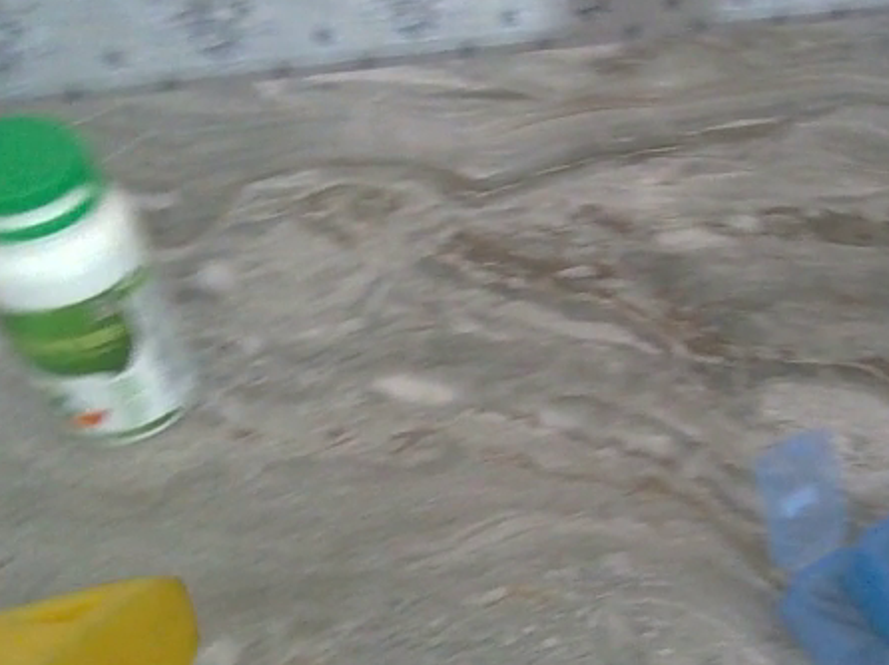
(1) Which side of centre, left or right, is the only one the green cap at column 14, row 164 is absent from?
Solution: right
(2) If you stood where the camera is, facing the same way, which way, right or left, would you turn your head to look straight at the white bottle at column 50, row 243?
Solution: left
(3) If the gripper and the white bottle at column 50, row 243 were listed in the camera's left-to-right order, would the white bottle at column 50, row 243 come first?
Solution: yes
